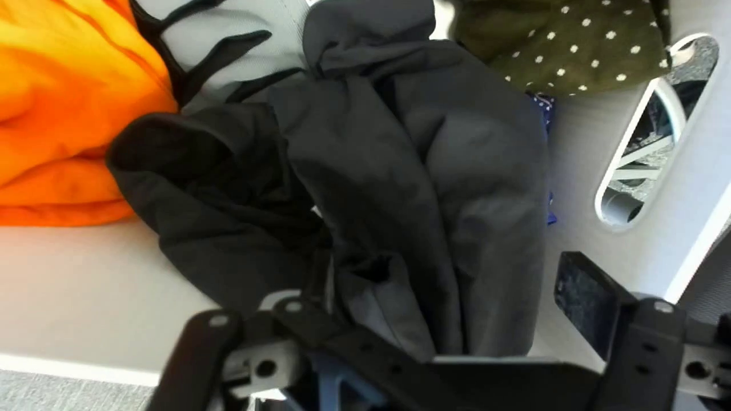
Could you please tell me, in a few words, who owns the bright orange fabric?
Sorry, the photo can't show that.

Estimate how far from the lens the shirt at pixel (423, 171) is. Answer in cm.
20 cm

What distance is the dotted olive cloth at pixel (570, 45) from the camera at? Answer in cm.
21 cm

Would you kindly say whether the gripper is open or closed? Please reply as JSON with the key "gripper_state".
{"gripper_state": "open"}

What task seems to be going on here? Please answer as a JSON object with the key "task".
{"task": "handling clothes or cloths in a white basket"}

